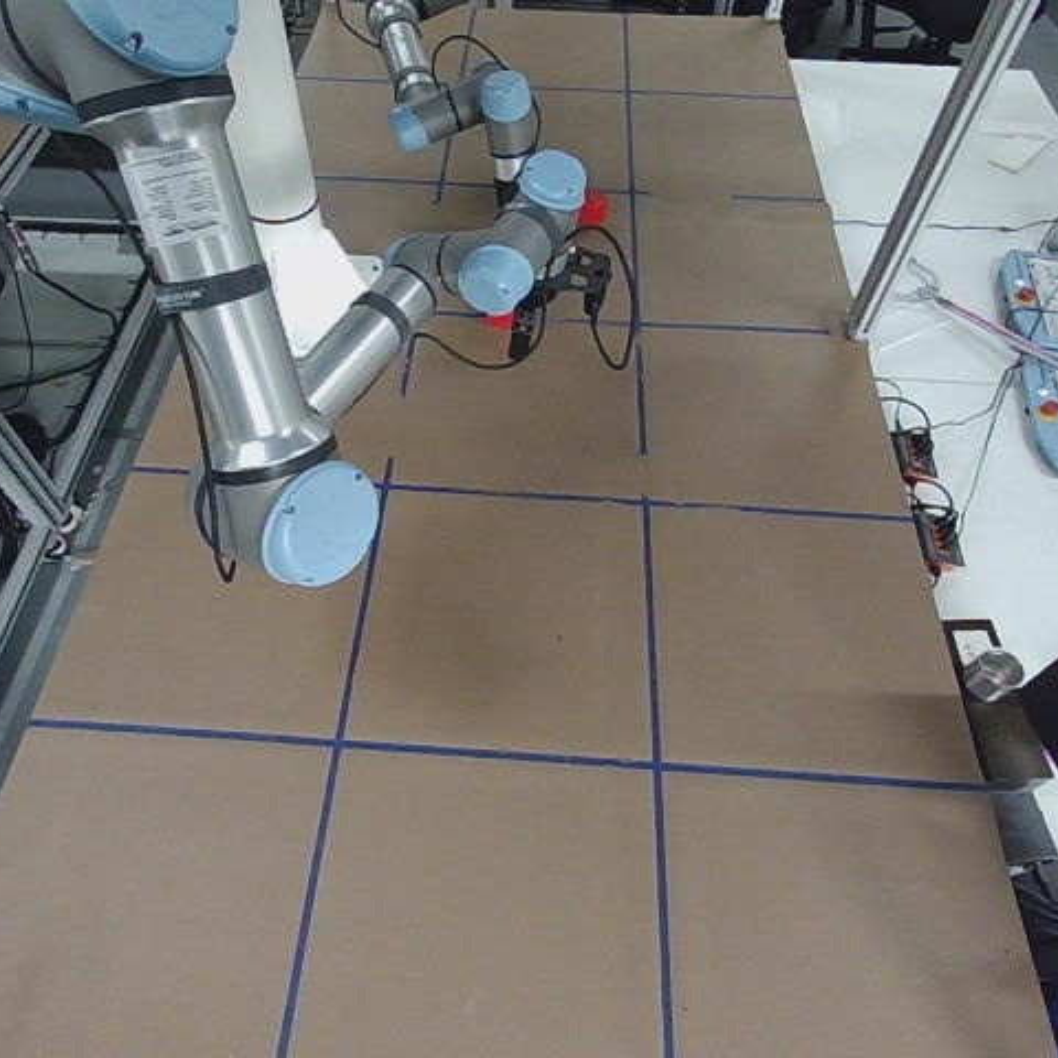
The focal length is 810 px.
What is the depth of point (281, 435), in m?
0.699
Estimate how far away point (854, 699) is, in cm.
105.9
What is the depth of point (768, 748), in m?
1.025
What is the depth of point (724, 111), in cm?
188.6
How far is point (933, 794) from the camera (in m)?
0.985
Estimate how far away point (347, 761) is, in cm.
101.3
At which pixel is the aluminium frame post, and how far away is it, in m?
(1001, 36), 1.016 m
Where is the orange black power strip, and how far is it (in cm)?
(937, 527), 128.9 cm
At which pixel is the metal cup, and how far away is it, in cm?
(990, 675), 108.8 cm
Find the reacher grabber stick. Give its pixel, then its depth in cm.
(979, 322), 161.0 cm
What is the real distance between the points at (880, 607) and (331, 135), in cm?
149.6
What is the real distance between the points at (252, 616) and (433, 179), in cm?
105.9
